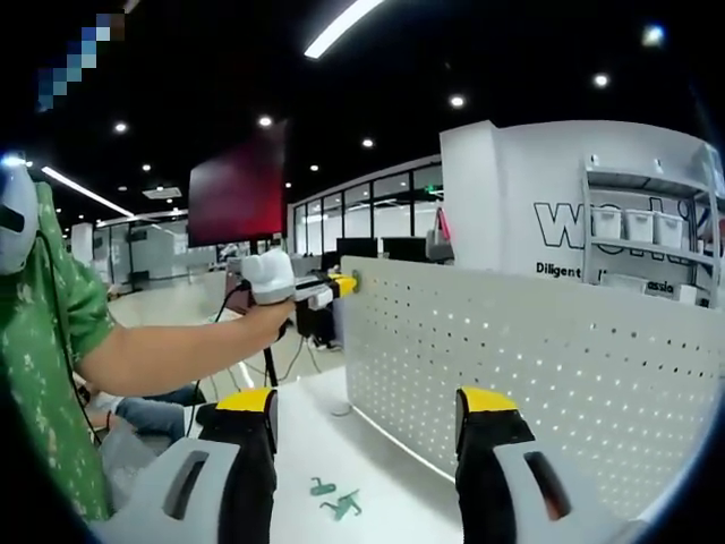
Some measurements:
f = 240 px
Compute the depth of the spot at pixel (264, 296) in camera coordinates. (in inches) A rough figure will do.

Its depth is about 13 in.

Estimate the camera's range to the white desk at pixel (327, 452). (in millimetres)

386 mm.

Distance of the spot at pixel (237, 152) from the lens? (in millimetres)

The camera is 625 mm from the spot at pixel (237, 152).

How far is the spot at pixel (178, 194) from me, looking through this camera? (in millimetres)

Its depth is about 3955 mm.

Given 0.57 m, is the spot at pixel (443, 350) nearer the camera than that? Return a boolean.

True

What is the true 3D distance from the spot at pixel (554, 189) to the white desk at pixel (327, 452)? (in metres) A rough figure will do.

Looks like 2.78 m.

